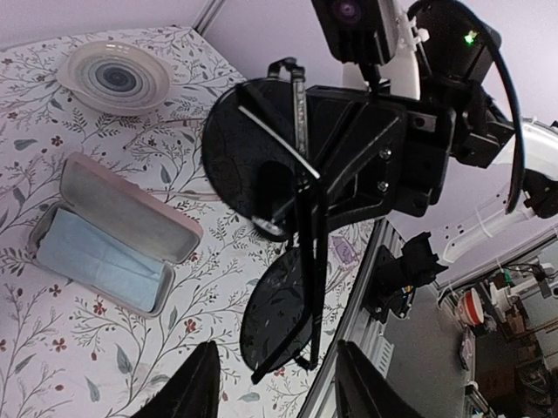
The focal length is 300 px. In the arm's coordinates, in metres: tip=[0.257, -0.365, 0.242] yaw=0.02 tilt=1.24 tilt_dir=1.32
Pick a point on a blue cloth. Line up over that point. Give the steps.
Blue cloth: at (82, 252)
Going straight down, the gripper lands at: (131, 379)
Offset right in the image ≈ -0.084 m
Offset up in the image ≈ 0.112 m
Image right, in the arm's axes = (cos(yaw), sin(yaw)) = (cos(0.02), sin(0.02)) = (1.000, 0.020)
Image up, in the arm's axes = (-sin(yaw), cos(yaw)) = (-0.020, 1.000)
Move = offset right × image right + offset up × image up = -0.084 × (1.000, 0.020) + 0.112 × (-0.020, 1.000) = (-0.086, 0.110) m
Target = tip + move = (0.257, -0.365) + (-0.086, 0.110) = (0.171, -0.255) m
Distance to move = √((-0.086)² + 0.110²) = 0.140 m
Lined up before the move (within 0.02 m)? 0.140 ≥ 0.02, so no
